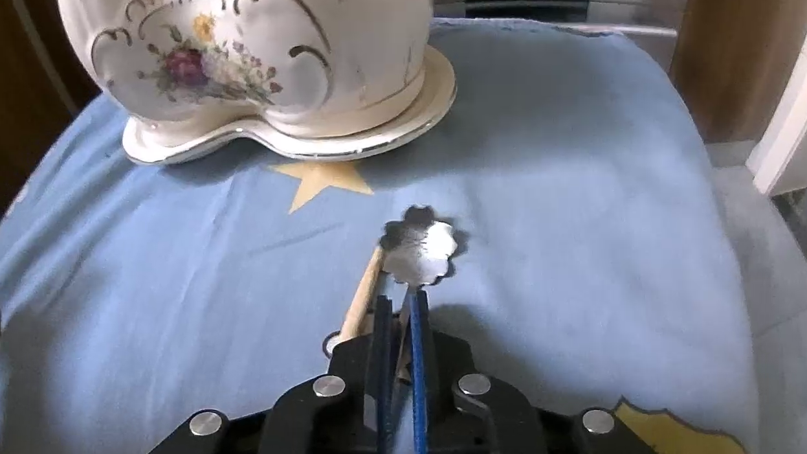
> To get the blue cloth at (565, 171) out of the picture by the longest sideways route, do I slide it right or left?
Left.
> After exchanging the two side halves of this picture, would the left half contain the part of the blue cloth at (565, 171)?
Yes.
